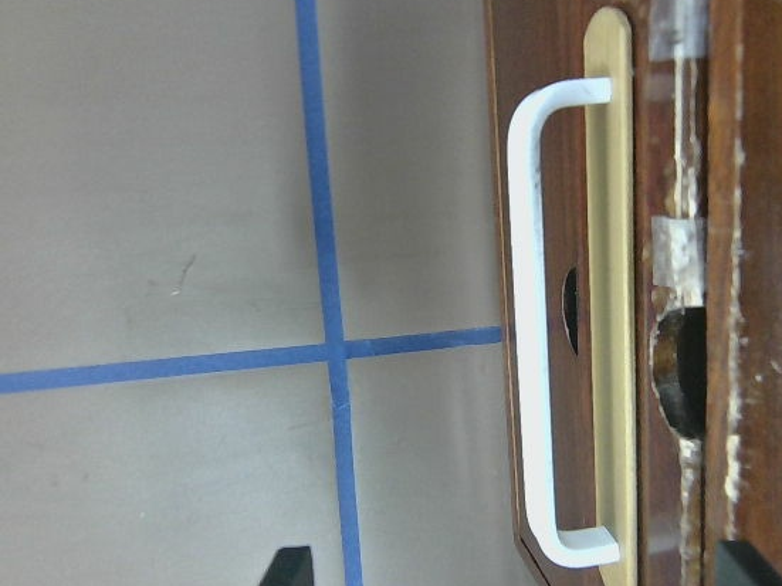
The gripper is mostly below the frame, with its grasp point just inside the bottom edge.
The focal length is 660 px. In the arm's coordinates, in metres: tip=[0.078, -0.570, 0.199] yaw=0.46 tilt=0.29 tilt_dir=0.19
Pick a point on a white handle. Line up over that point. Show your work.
White handle: pixel (588, 546)
Going straight down, the gripper lands at: (374, 355)
Error right in the image: about 0.052 m
Error up in the image: about -0.039 m
Image right, in the arm's axes = (cos(yaw), sin(yaw)) = (cos(0.46), sin(0.46)) = (0.896, 0.444)
Image up, in the arm's axes = (-sin(yaw), cos(yaw)) = (-0.444, 0.896)
Move = error right * image right + error up * image up = 0.052 * (0.896, 0.444) + (-0.039) * (-0.444, 0.896) = (0.064, -0.012) m
New position = tip + move = (0.078, -0.570) + (0.064, -0.012) = (0.142, -0.582) m
Distance to move = sqrt(0.064^2 + (-0.012)^2) = 0.065 m
Already lined up (within 0.02 m)? 0.065 >= 0.02, so no
